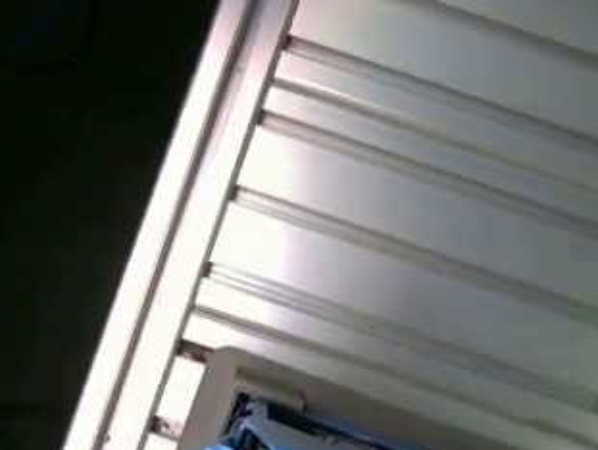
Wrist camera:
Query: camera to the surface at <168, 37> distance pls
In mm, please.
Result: 1234 mm
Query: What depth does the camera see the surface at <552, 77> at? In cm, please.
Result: 38.6 cm
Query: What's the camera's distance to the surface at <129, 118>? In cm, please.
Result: 121.7 cm
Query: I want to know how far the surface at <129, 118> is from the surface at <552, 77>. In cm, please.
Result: 92.5 cm
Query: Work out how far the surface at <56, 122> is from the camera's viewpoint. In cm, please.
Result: 121.2 cm
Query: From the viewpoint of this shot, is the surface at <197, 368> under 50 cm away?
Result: yes
